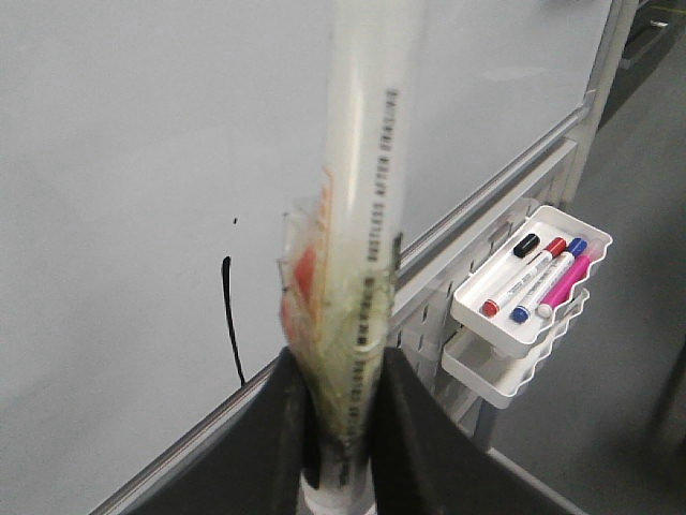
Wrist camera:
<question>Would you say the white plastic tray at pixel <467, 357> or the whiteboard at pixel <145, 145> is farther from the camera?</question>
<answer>white plastic tray</answer>
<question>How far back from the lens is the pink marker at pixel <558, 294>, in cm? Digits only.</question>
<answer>54.0</answer>
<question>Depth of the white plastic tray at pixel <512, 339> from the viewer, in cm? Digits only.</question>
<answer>49.8</answer>
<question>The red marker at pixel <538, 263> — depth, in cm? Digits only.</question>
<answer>57.4</answer>
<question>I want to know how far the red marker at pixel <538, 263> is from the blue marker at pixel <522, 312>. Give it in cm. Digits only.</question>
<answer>7.5</answer>
